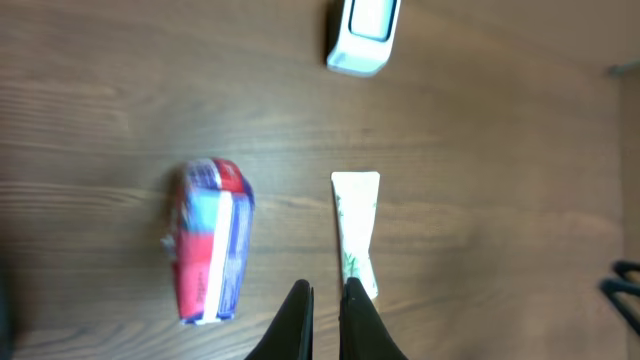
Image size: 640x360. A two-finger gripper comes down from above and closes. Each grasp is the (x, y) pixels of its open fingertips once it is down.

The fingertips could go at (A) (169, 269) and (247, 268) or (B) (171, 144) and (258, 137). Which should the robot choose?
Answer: A

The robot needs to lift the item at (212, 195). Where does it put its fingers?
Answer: [[167, 233], [257, 237]]

